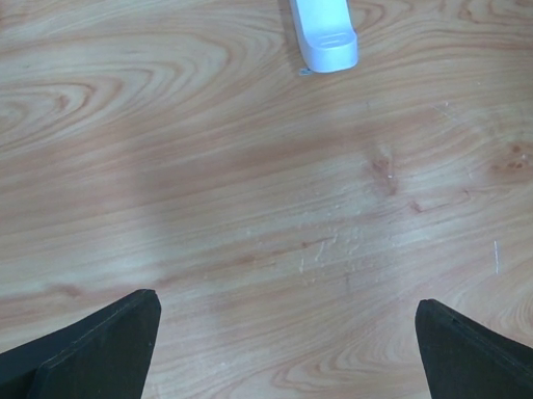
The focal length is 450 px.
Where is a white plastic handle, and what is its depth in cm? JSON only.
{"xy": [319, 51], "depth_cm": 25.0}
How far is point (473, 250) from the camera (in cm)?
29.9
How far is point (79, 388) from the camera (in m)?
0.095
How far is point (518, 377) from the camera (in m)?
0.082
